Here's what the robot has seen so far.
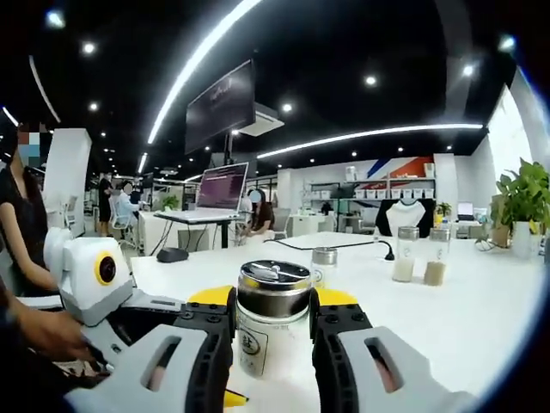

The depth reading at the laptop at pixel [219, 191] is 0.85 metres.
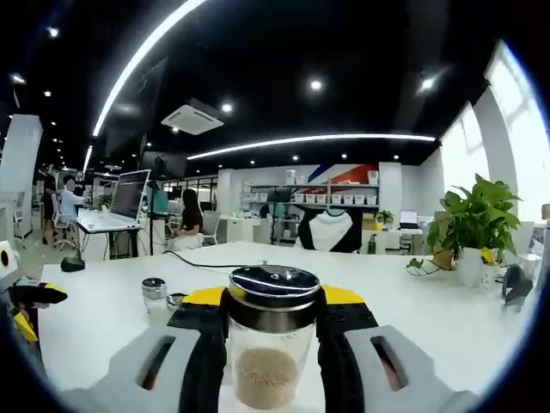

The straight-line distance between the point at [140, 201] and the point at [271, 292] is 0.76 metres.
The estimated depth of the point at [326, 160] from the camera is 5.53 metres.
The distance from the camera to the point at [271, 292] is 0.08 metres.
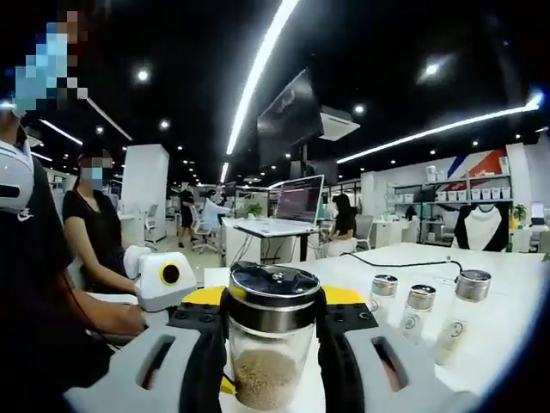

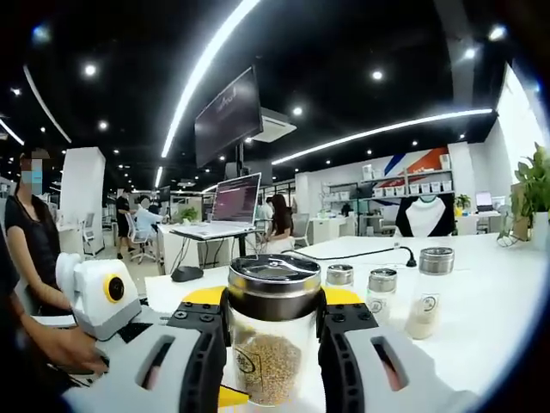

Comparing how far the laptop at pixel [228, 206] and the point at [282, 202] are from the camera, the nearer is the laptop at pixel [228, 206].
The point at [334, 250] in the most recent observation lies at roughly 0.76 metres from the camera.
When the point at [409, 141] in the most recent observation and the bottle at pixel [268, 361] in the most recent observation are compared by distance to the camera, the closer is the bottle at pixel [268, 361] in the most recent observation.
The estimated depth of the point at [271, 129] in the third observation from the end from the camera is 3.96 metres.
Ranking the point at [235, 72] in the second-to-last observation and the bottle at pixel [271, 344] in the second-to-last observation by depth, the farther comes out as the point at [235, 72] in the second-to-last observation.
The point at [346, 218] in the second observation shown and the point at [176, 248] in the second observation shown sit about 1.88 metres from each other.
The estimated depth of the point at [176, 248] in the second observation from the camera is 1.92 metres.
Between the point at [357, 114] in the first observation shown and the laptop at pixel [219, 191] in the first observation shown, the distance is 3.61 metres.
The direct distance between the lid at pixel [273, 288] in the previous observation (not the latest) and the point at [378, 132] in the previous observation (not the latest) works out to 4.55 metres.
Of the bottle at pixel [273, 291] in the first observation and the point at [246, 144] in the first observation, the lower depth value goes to the bottle at pixel [273, 291] in the first observation.
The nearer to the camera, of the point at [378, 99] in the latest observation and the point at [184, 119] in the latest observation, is the point at [378, 99] in the latest observation.
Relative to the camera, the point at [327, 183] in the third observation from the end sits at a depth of 4.98 metres.
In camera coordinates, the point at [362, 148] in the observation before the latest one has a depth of 4.42 metres.
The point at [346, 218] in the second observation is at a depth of 1.07 metres.
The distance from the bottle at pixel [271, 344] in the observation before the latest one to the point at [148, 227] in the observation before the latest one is 3.99 metres.
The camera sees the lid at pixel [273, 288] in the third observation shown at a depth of 0.08 metres.
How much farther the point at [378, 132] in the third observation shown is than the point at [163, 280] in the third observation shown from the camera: 3.32 metres.
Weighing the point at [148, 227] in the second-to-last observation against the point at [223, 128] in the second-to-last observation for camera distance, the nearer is the point at [148, 227] in the second-to-last observation.
